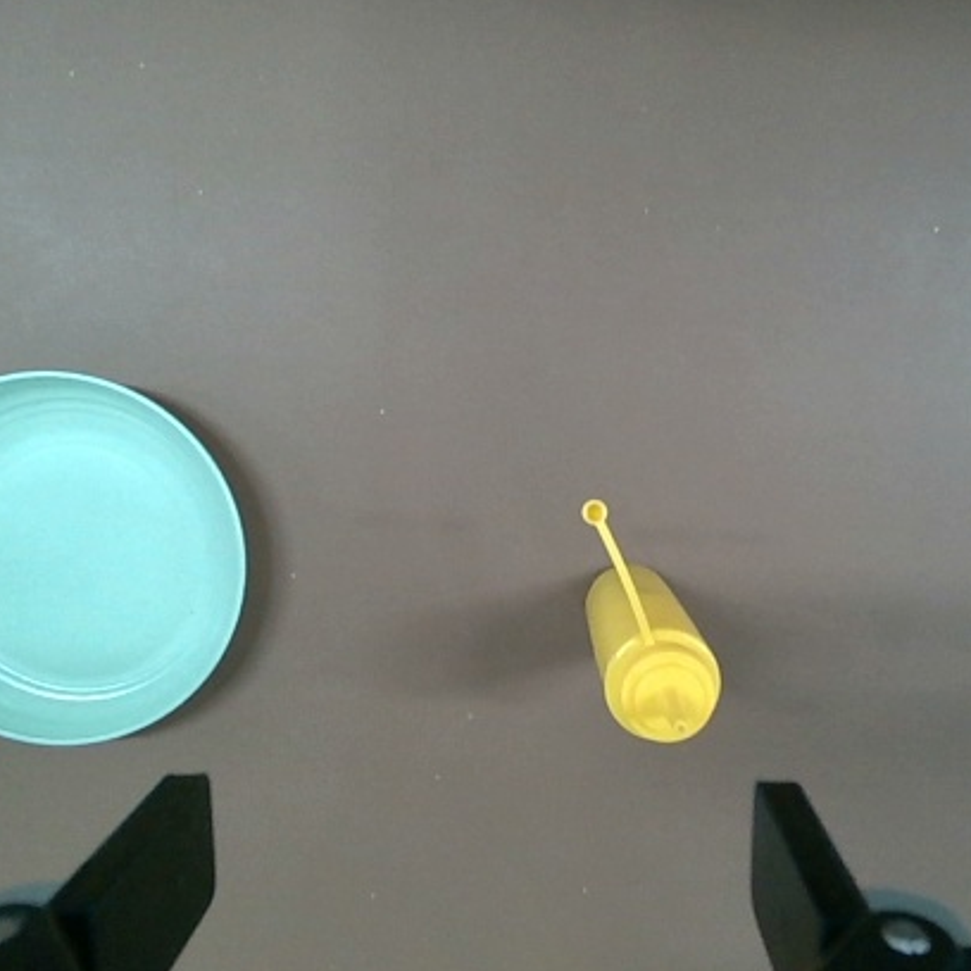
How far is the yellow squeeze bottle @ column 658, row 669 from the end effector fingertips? 208 mm.
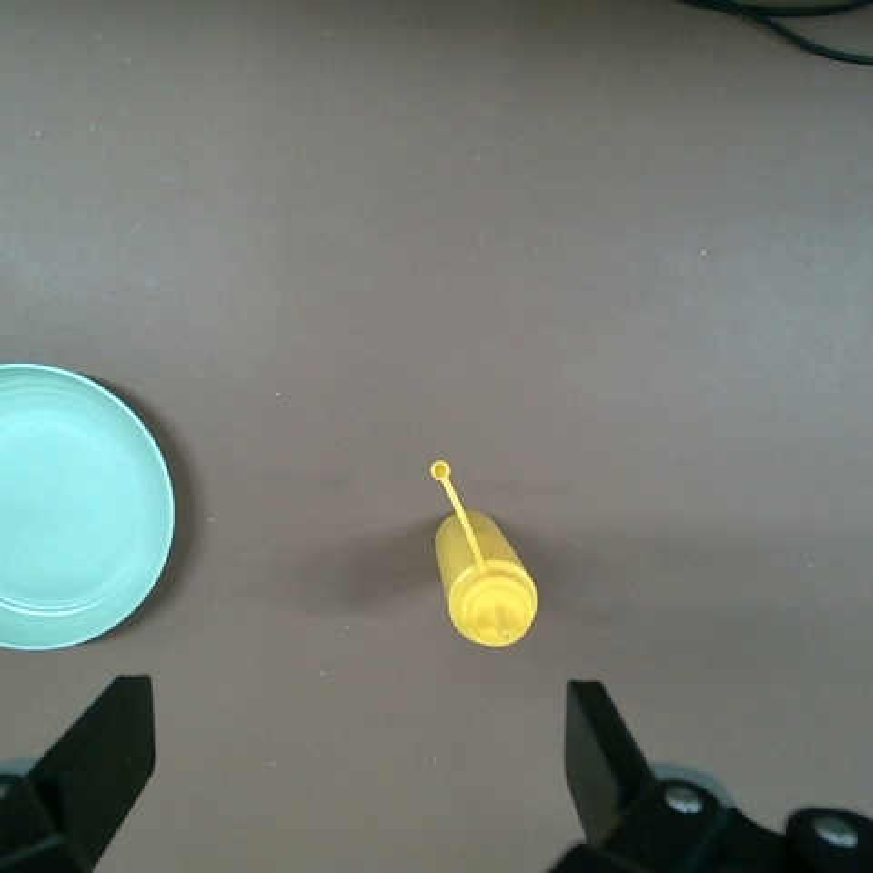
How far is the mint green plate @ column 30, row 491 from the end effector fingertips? 422 mm.
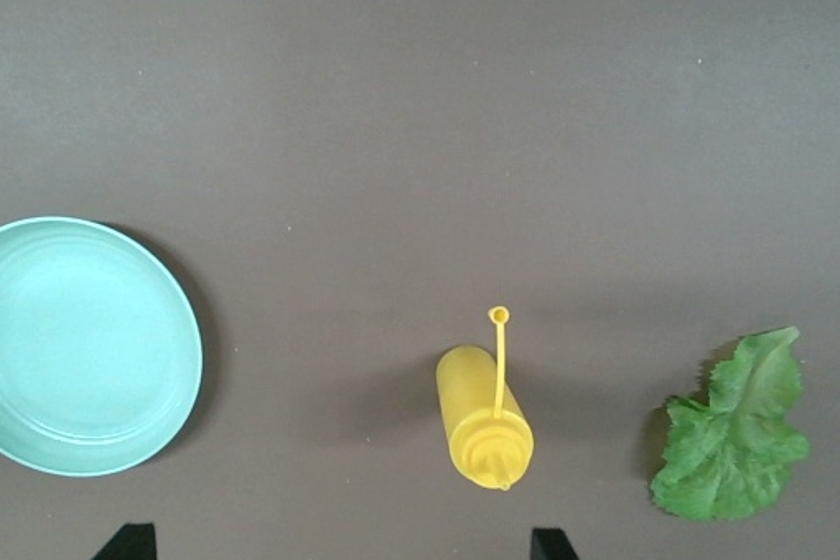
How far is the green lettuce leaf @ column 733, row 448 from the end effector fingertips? 444 mm.
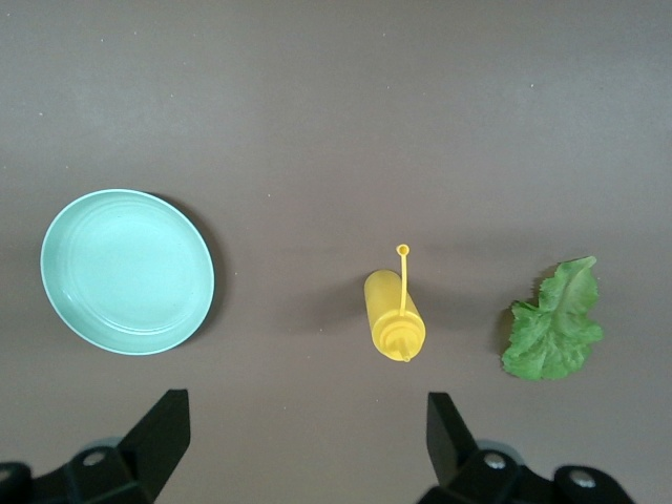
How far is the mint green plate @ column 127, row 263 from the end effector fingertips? 403 mm.
